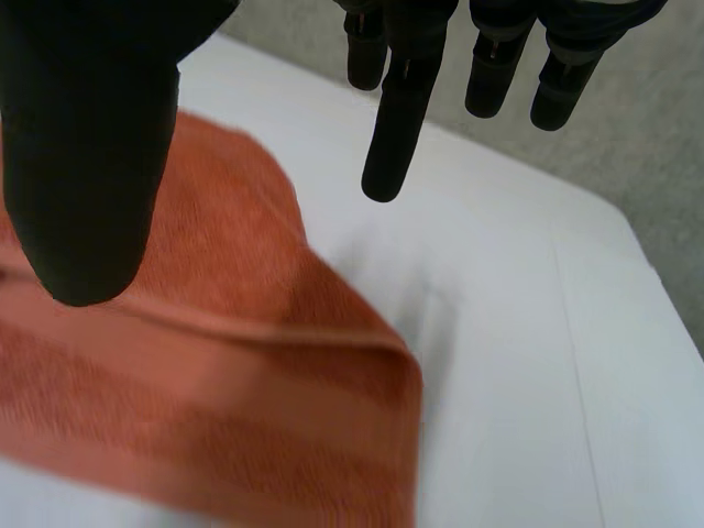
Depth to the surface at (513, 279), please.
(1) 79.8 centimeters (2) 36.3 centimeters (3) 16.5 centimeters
2

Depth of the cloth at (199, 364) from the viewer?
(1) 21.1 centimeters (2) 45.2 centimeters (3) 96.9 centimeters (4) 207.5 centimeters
1

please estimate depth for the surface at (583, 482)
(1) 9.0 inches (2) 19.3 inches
1

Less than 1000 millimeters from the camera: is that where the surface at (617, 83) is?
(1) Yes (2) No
1

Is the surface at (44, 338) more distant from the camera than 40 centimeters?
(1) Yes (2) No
2

